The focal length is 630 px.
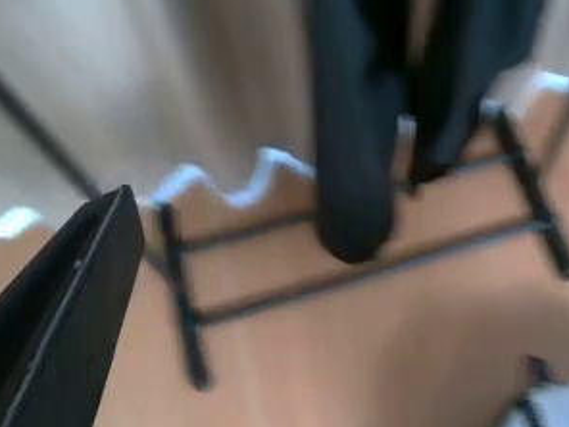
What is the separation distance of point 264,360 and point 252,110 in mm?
493

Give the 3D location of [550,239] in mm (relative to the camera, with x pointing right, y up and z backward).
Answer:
(535, -52, -1229)

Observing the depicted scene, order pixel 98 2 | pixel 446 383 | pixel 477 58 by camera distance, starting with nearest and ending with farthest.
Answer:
1. pixel 477 58
2. pixel 98 2
3. pixel 446 383

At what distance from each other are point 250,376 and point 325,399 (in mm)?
155

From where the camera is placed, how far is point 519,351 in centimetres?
116.5

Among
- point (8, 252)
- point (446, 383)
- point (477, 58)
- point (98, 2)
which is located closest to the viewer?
point (477, 58)

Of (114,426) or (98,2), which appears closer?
(98,2)

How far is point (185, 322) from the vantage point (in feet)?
4.226

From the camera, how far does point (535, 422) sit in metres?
0.877

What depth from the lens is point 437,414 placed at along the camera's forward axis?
1141mm

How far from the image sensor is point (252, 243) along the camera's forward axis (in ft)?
4.449

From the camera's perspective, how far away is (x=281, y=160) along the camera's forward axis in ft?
4.692

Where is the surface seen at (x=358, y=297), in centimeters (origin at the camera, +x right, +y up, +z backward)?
(15.1, -16.9, -126.1)

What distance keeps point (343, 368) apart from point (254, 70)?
58.3cm

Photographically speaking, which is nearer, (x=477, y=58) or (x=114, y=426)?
(x=477, y=58)

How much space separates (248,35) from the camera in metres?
1.060

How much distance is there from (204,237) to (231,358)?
271mm

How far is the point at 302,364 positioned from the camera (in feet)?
4.013

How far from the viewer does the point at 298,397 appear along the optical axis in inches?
47.07

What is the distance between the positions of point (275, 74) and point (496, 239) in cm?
55.0

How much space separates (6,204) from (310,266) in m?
0.646

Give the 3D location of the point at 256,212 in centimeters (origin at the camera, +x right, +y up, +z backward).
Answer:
(-5.8, 0.2, -138.0)

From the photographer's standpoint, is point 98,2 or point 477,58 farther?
point 98,2
